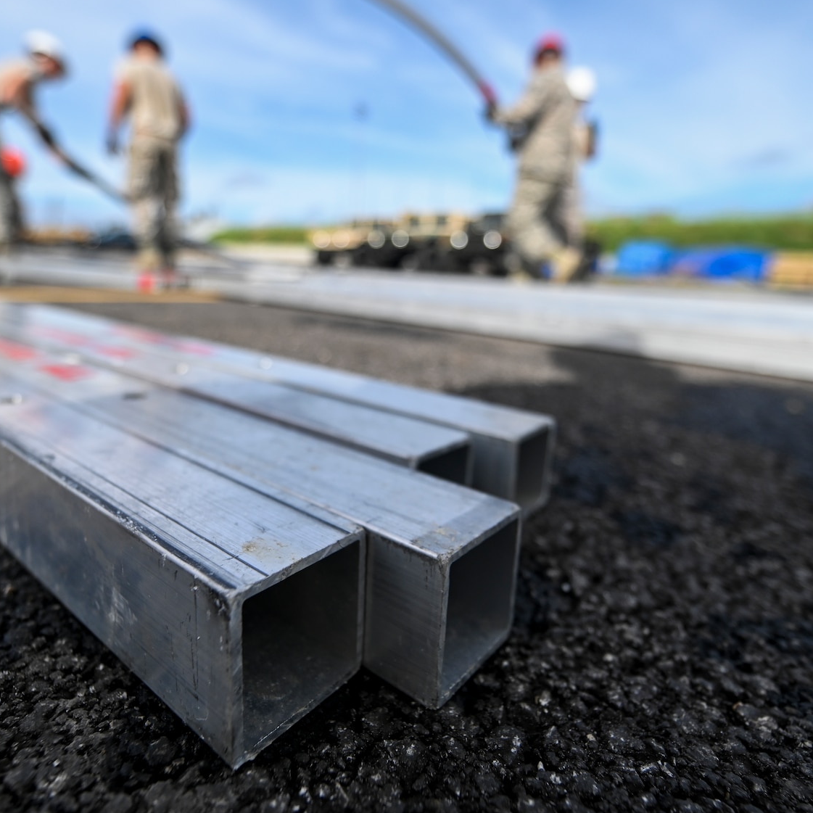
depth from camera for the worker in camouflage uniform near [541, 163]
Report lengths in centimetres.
467.4
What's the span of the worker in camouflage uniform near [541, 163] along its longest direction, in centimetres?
162.1
